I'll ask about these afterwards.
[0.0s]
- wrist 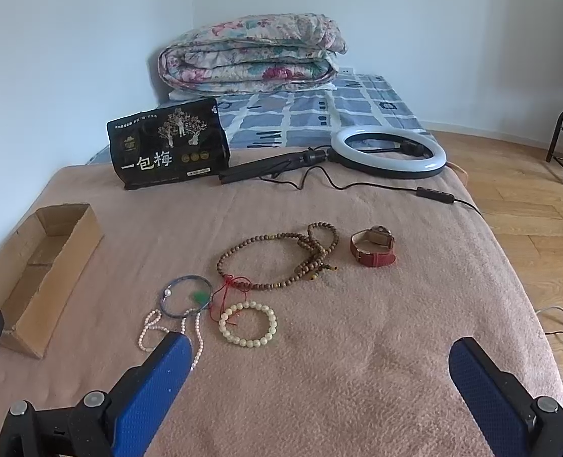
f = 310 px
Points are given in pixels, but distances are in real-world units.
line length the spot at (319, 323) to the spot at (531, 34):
202.4 cm
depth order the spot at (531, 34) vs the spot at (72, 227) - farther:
The spot at (531, 34)
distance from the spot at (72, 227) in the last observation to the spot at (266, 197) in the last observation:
36.1 cm
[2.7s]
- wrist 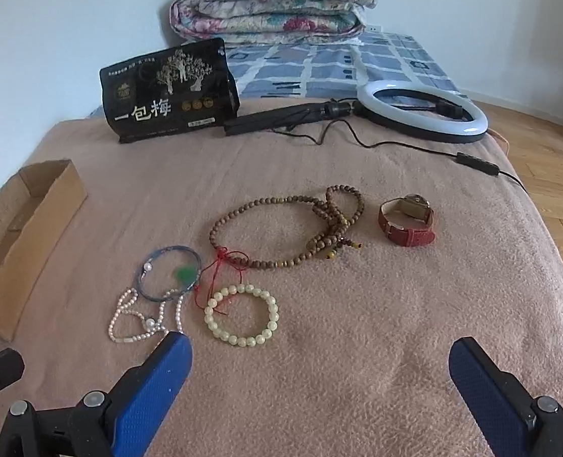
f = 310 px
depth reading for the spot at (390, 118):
45.1 cm
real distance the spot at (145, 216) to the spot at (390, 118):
38.4 cm
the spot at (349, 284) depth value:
26.7 cm
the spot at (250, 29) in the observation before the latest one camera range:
100.4 cm
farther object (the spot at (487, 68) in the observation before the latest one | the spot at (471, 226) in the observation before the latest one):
The spot at (487, 68) in the observation before the latest one
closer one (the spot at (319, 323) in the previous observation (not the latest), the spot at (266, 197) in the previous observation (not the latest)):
The spot at (319, 323) in the previous observation (not the latest)
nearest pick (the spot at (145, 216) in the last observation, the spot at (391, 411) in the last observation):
The spot at (391, 411) in the last observation
